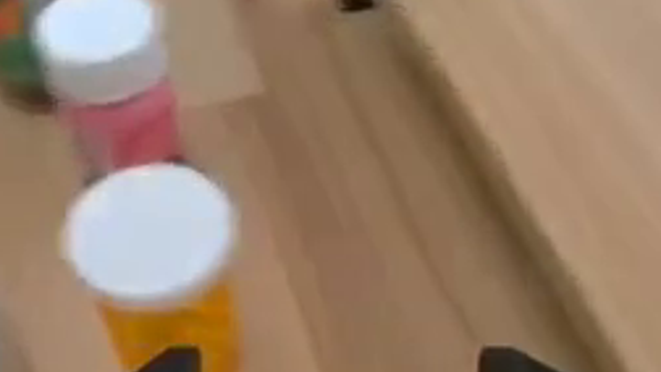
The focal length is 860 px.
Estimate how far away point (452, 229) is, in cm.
30.1
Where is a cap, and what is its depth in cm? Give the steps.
Location: (150, 223)
Edges: (64, 238), (234, 238)
Span in pixels = 234 - 64 = 170 px
Real span ≈ 4.5 cm
Depth = focal length · real span / span in pixels = 860 · 4.5 / 170 = 22.8 cm
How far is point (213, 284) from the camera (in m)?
0.22
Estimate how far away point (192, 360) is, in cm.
10.2
